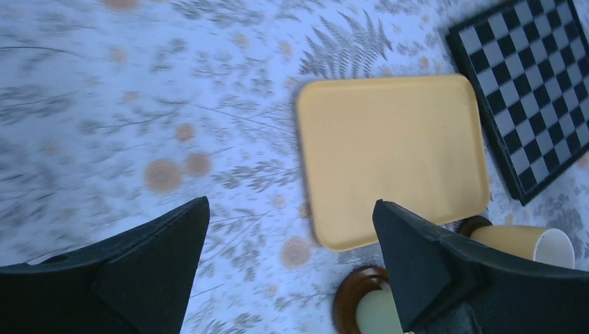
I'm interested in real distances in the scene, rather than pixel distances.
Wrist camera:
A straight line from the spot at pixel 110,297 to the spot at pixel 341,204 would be 343 millimeters long.
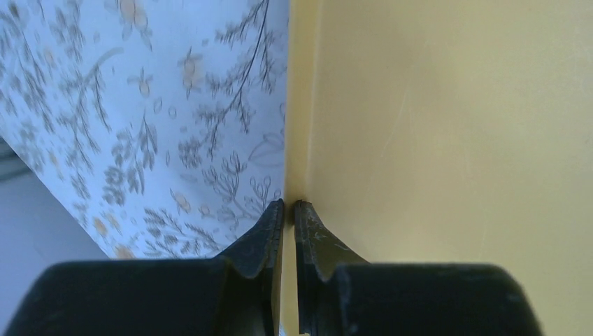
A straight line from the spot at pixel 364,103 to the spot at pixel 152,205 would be 172 millimeters long.
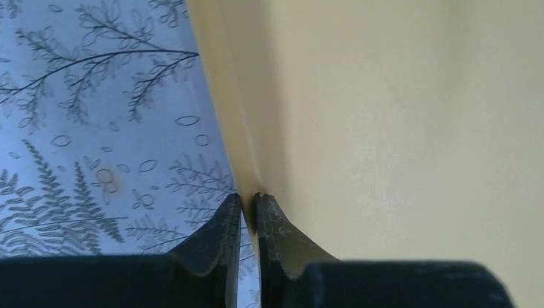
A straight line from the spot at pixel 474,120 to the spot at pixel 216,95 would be 110 millimeters long.
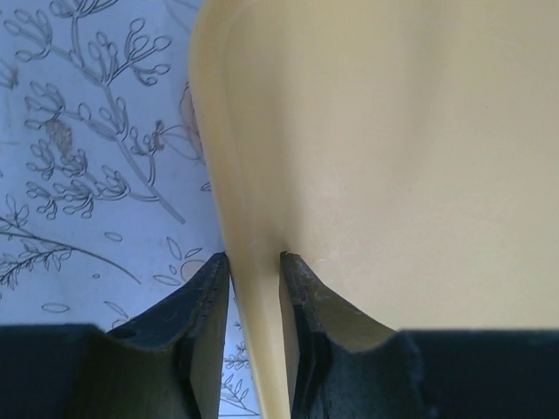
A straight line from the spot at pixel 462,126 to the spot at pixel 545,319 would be 101 millimeters long.
